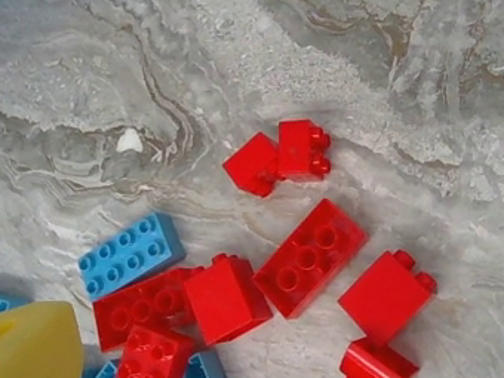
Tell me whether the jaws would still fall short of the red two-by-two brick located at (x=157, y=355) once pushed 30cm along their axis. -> no
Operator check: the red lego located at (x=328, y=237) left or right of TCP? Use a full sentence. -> To line up with the red lego located at (x=328, y=237), the gripper must shift right.
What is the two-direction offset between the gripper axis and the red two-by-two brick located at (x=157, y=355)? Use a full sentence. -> To point right at the red two-by-two brick located at (x=157, y=355), I need to shift 7.3cm to the left and 18.7cm down.
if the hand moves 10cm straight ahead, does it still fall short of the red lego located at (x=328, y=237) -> yes
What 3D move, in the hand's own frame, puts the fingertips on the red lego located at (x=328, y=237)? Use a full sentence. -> The hand-frame displacement from the fingertips to the red lego located at (x=328, y=237) is 2.2cm to the right, 13.7cm down and 19.6cm forward.
